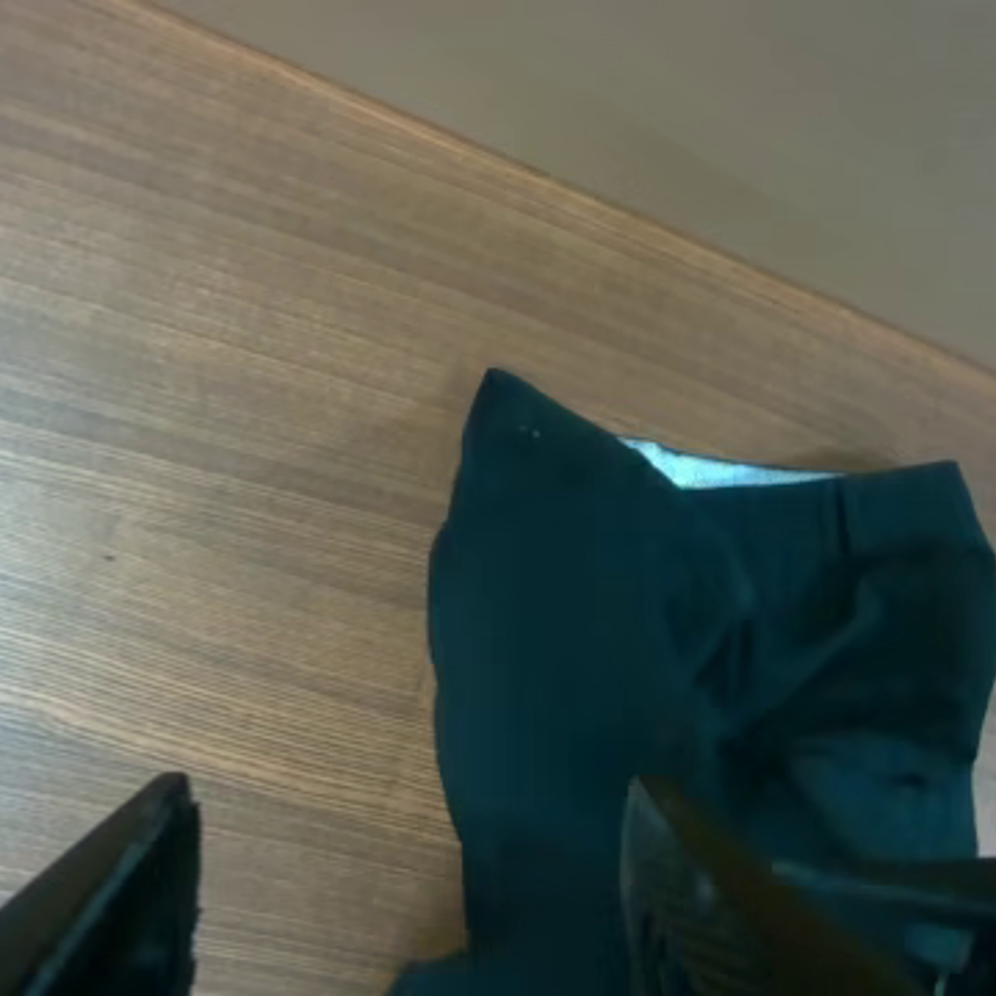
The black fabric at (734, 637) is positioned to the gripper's right.
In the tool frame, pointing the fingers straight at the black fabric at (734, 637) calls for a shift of 0.165 metres to the right and 0.199 metres down.
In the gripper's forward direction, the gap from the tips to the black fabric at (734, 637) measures 0.320 metres.
